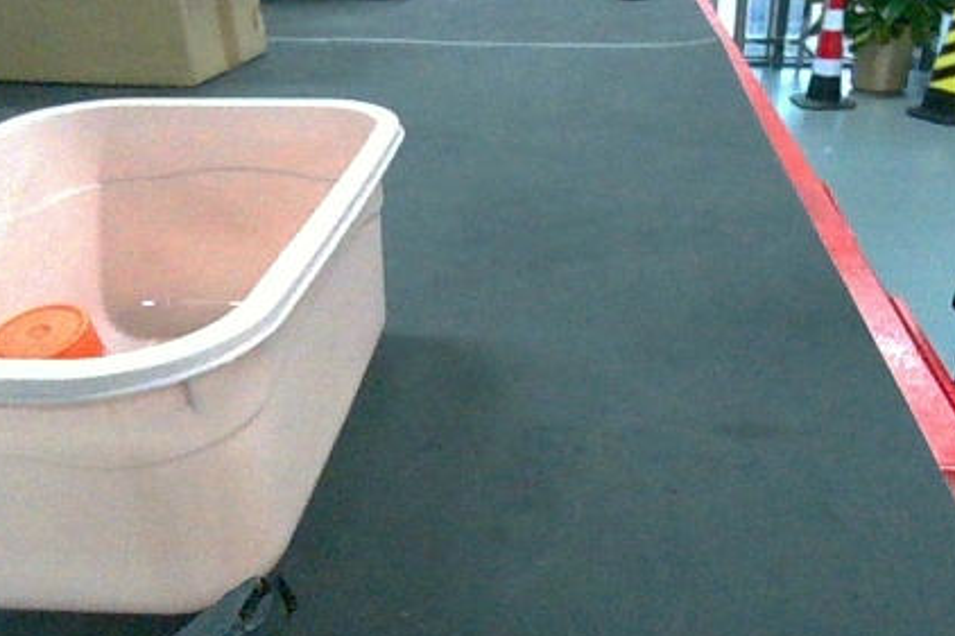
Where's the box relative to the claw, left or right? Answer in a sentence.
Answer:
To reach the box, the hand has to go left.
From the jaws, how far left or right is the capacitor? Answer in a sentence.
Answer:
Lining my fingers up with the capacitor takes a sideways move of 0.261 metres to the left.
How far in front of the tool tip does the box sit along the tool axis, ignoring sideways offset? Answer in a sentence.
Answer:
The fingertips would draw even with the box after a forward move of 0.188 metres.
